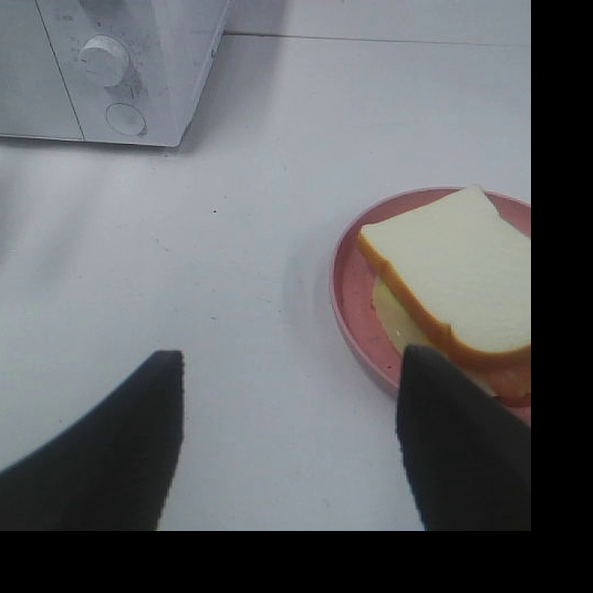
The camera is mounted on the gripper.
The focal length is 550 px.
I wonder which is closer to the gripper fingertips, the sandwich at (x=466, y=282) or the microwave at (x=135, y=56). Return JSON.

{"answer": "sandwich"}

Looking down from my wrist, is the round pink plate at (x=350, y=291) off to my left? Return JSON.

{"answer": false}

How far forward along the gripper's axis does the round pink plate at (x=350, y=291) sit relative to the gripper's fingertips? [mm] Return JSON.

{"answer_mm": 274}

